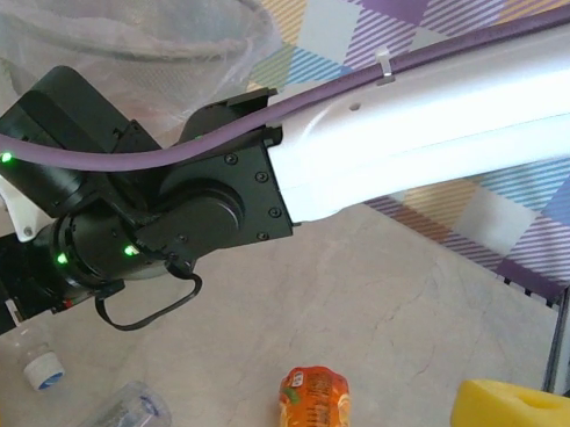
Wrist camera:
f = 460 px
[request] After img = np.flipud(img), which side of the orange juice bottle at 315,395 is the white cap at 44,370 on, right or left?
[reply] Left.
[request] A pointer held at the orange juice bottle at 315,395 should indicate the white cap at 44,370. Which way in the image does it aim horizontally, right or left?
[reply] Left.
